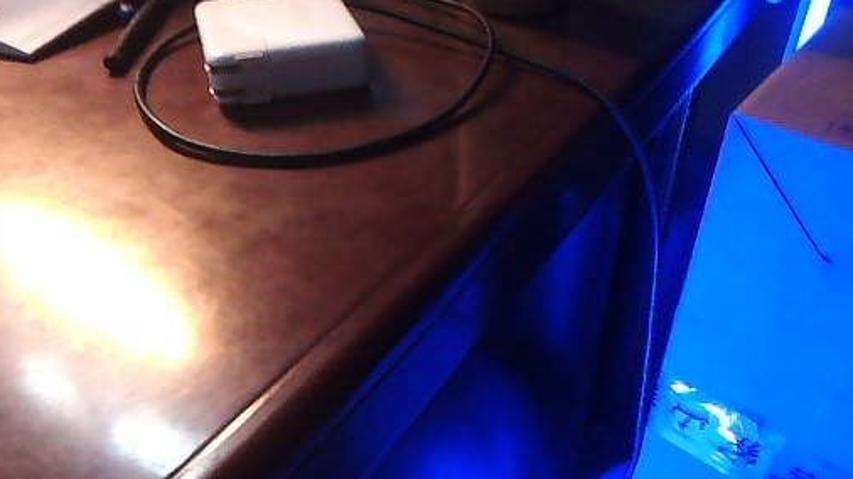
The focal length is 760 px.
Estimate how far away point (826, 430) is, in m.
0.38
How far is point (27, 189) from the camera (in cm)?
32.7
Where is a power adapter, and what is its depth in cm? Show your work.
Position in the image: (284, 44)
Edge pixels: (203, 56), (366, 39)
Apparent span = √((366 − 203)² + (56 − 39)²) = 164 px
Physical span ≈ 8.0 cm
Depth = focal length × physical span / apparent span = 760 × 8.0 / 164 = 37.1 cm
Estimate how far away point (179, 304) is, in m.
0.27
